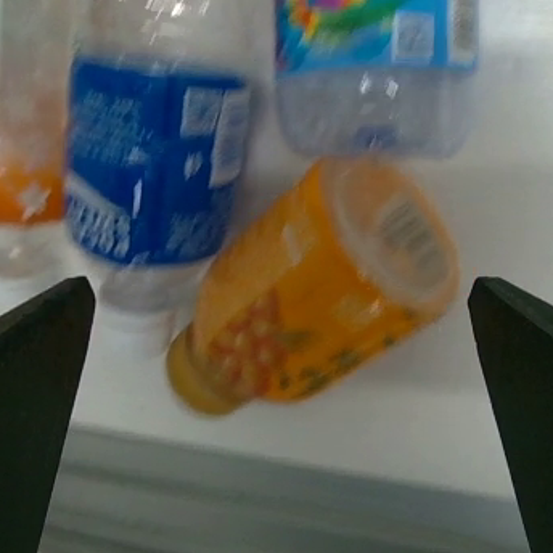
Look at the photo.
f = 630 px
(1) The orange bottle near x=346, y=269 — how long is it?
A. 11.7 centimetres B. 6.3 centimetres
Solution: A. 11.7 centimetres
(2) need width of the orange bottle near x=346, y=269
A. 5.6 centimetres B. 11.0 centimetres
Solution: A. 5.6 centimetres
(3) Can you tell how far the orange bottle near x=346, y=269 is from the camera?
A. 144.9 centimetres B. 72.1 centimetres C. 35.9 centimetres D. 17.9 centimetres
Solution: D. 17.9 centimetres
